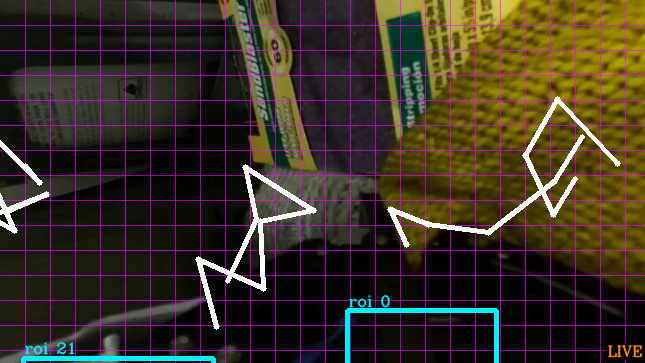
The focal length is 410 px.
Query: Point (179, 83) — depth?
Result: About 29.1 cm.
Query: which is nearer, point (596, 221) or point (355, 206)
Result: Point (596, 221), it seems.
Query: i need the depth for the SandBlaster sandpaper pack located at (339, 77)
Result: Roughly 17.9 cm.
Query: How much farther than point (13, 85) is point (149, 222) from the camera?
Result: Point (149, 222) is farther by 13.4 cm.
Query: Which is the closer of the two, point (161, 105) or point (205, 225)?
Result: It's point (161, 105).
